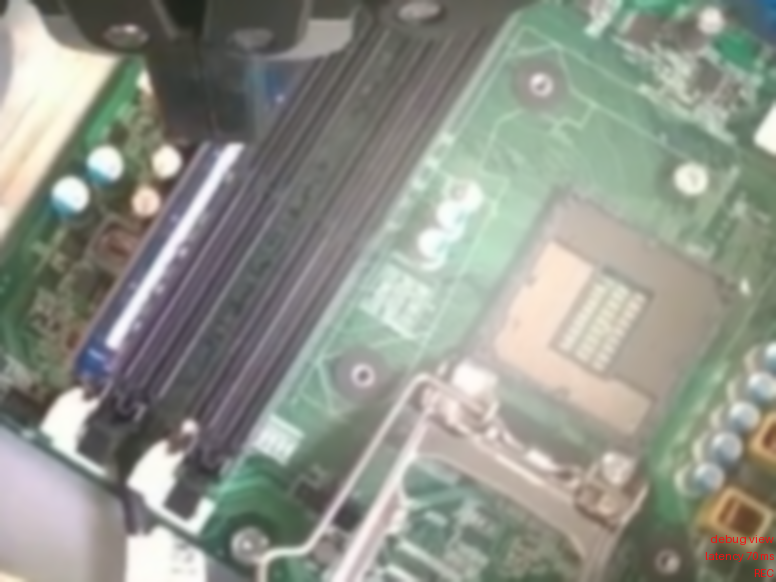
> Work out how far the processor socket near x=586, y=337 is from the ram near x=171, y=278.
9.0 cm
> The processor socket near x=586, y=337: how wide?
4.1 cm
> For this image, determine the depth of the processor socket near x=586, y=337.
22.1 cm
